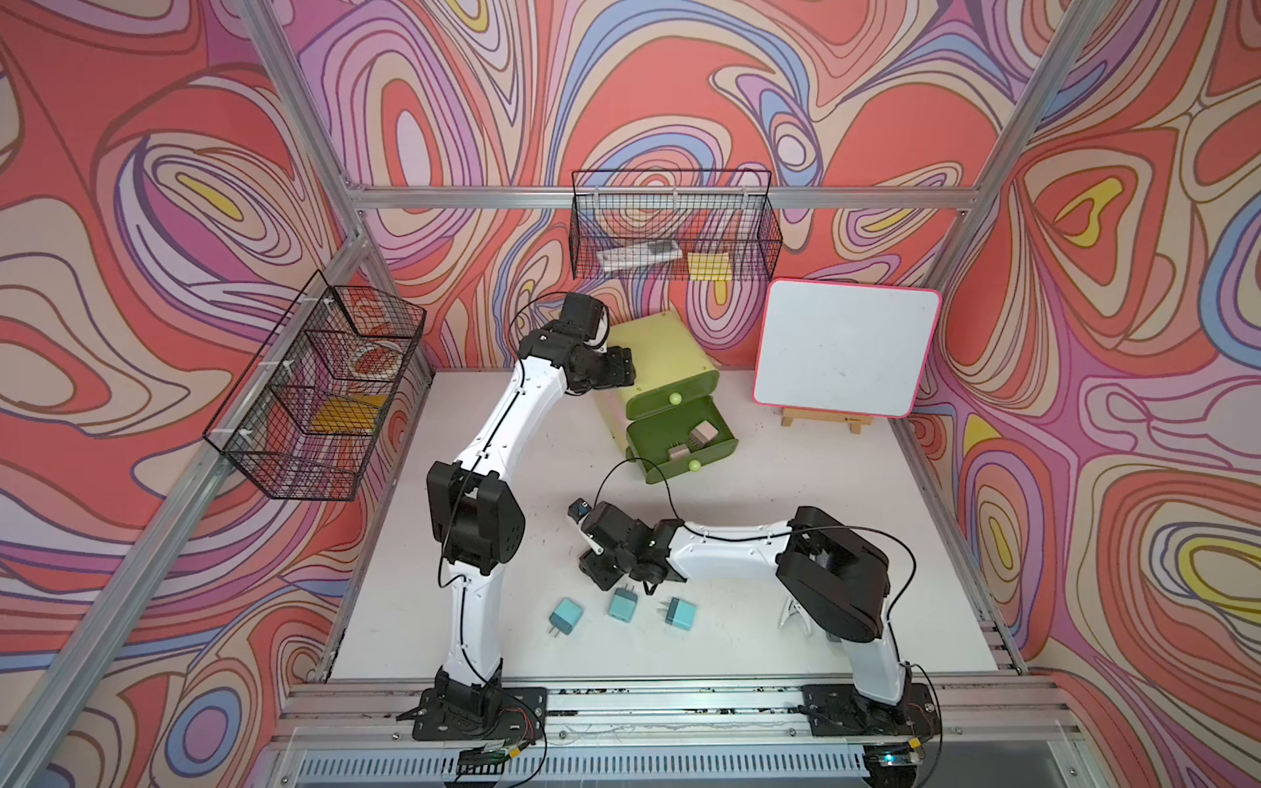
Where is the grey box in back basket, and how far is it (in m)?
(631, 257), 0.908 m
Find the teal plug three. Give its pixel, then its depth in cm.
(681, 613), 83.6 cm
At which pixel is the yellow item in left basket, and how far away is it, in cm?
(339, 414), 72.8 cm
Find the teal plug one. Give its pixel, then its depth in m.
(566, 614), 0.831 m
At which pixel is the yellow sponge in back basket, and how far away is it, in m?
(718, 262), 0.919 m
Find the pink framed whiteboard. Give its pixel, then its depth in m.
(824, 345), 1.027 m
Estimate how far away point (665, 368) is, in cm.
91.0
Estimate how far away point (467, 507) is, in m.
0.578
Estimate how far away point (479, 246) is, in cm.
100.5
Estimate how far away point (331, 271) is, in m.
0.866
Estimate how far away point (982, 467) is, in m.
0.928
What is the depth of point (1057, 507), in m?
0.764
